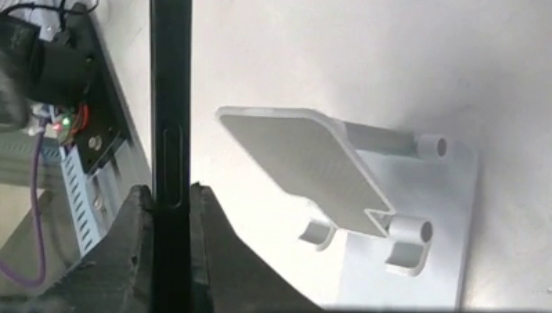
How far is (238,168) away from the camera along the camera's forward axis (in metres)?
0.428

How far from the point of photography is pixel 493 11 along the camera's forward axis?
1.063 feet

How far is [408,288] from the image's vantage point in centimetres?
33.0

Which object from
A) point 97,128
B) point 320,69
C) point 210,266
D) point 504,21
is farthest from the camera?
point 97,128

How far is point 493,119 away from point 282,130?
125mm

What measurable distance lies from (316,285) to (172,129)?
0.266m

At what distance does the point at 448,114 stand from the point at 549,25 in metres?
0.063

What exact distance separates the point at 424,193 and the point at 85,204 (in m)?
0.352

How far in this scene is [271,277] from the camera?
0.277ft

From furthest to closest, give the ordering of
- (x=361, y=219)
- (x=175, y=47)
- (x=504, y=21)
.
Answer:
(x=504, y=21)
(x=361, y=219)
(x=175, y=47)

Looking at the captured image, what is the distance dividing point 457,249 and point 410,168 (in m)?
0.049

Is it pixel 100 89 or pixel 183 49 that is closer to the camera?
pixel 183 49

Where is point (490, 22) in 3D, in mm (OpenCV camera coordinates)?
(108, -69, 324)

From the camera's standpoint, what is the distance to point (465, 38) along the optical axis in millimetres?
331

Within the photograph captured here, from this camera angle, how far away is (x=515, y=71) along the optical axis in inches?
12.30

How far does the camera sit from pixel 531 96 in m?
0.306

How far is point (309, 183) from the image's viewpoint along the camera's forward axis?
28.2 cm

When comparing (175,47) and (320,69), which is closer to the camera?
(175,47)

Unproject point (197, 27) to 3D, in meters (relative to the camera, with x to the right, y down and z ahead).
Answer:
(-0.066, -0.108, 0.488)

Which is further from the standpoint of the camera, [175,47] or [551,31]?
[551,31]

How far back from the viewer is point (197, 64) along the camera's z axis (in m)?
0.480

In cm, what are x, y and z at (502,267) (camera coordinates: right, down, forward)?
(10.5, 5.2, 30.4)

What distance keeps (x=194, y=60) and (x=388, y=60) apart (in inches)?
7.13
